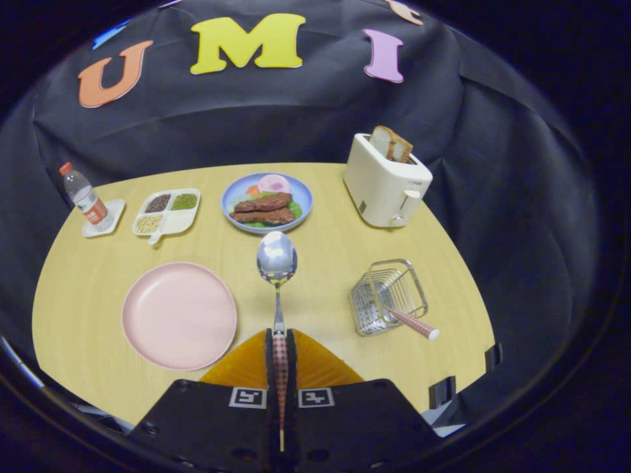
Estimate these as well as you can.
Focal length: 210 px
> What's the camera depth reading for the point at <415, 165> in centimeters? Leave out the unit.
38.8
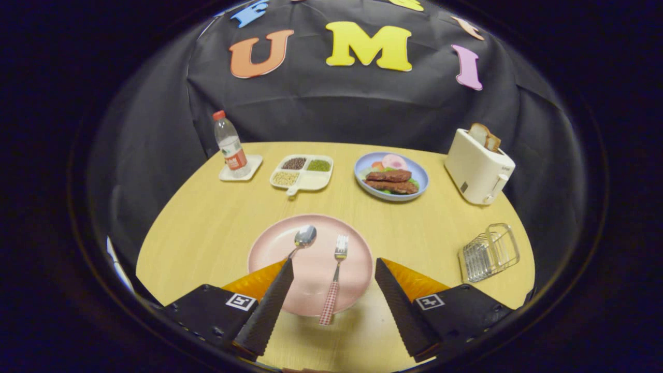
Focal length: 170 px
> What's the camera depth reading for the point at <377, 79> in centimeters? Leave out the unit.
50.0
